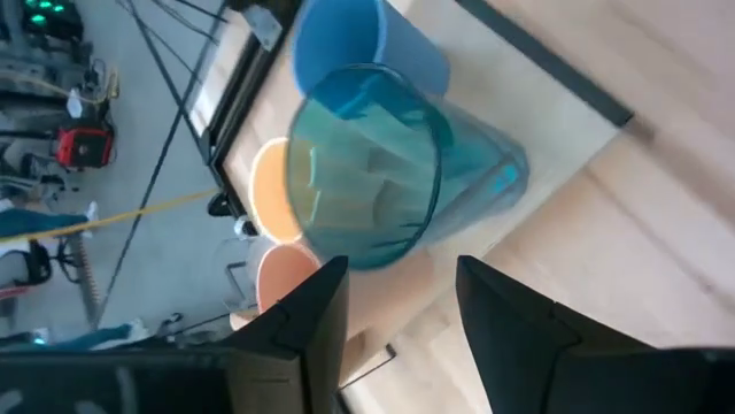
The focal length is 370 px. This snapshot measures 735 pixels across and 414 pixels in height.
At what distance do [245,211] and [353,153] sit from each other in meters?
0.618

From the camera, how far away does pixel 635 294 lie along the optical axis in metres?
0.345

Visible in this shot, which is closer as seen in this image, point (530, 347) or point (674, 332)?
point (530, 347)

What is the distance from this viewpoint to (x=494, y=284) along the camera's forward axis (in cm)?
8.4

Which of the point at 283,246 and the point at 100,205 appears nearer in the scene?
the point at 283,246

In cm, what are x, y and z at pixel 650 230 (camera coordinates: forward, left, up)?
(33.5, -25.6, -1.8)

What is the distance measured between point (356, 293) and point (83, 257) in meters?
5.205

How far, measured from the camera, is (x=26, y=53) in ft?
11.135

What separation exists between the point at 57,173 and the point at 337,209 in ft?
15.947

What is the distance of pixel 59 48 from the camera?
358.4cm

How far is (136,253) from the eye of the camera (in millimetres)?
3319

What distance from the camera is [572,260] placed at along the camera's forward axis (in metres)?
0.379

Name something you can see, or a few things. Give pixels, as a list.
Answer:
- tumbler (379,173)

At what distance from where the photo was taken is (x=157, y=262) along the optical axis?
3034 mm

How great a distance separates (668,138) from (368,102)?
308 millimetres

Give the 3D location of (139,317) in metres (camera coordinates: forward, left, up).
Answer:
(3.351, 2.105, -0.974)

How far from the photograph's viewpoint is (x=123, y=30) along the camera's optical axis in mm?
3199

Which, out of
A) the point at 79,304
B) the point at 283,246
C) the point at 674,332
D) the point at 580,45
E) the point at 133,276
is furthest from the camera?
the point at 79,304
